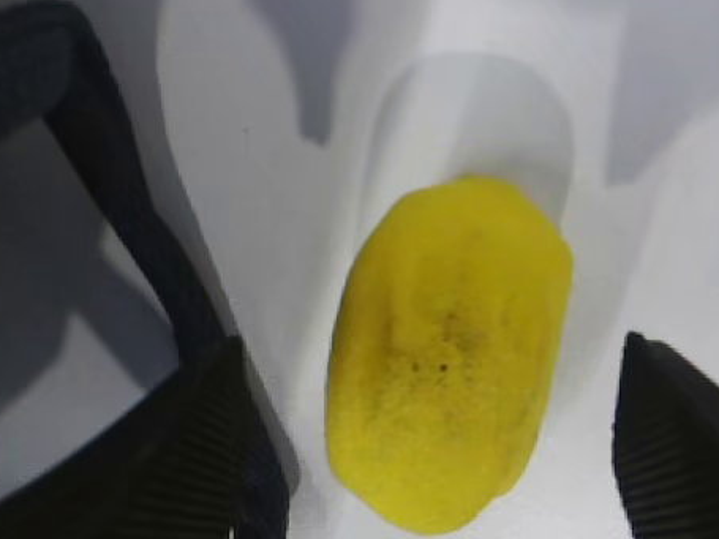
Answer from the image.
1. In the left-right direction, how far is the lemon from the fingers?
0.4 cm to the right
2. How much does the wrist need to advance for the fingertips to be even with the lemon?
about 1.1 cm
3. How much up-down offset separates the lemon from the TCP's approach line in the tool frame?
0.3 cm up
